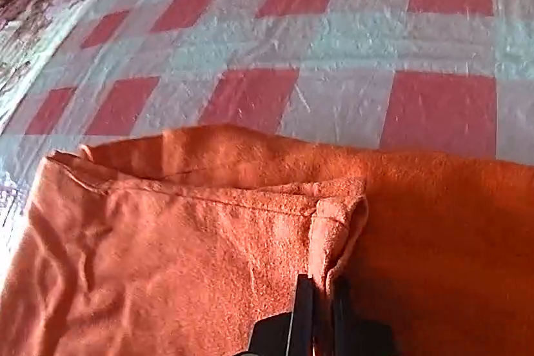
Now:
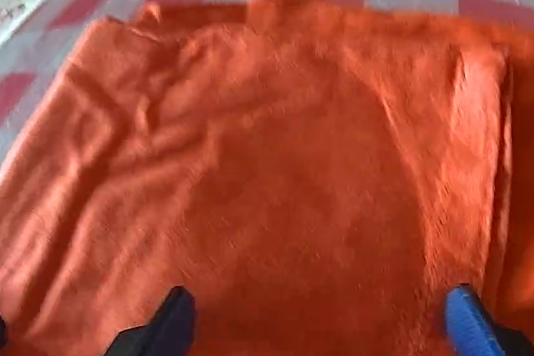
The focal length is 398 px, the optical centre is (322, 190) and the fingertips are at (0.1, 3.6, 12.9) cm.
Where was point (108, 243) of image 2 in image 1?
out of view
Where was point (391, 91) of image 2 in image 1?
[255, 258]
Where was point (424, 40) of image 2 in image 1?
[287, 195]
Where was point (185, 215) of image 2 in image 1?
out of view
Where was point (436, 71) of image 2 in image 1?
[292, 234]
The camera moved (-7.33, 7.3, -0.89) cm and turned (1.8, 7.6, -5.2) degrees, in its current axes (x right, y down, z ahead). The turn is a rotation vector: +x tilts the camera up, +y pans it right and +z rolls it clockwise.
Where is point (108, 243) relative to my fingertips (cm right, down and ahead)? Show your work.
Same point in image 1: out of view, so can't triangulate
Depth ≈ 14.5 cm
Right of the camera ≈ -8.8 cm
Down from the camera ≈ 2.2 cm
Offset = (right, down, depth) − fingertips = (-8.8, 2.2, 14.5) − (0.1, 3.6, 12.9) = (-8.9, -1.4, 1.6) cm
Between the fingers? no
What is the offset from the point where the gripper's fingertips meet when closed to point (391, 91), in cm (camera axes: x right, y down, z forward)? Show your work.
Same point in image 1: (255, 258)
Lens distortion: small
Corrected for the turn = (255, 258) rotated by (-1.8, -7.6, 5.2) degrees = (192, 264)
Shift in x = 192 − 391 = -199 px
Pixels from centre = 192 − 322 = -130 px
Depth = (focal length × move right − pixels from centre × move ahead) / shift = (398 × (-7.33) − (-130) × (-0.89)) / (-199) = (-2917.34 − 115.7) / (-199) = -3033.04 / (-199) = 15.2 cm
Right of the camera = (x − centre x) × depth / focal length = (391 − 322) × 15.2 / 398 = 2.6 cm
Down from the camera = (y − centre y) × depth / focal length = (91 − 190) × 15.2 / 398 = -3.8 cm
Offset = (right, down, depth) − fingertips = (2.6, -3.8, 15.2) − (0.1, 3.6, 12.9) = (2.5, -7.4, 2.3) cm
Between the fingers? no
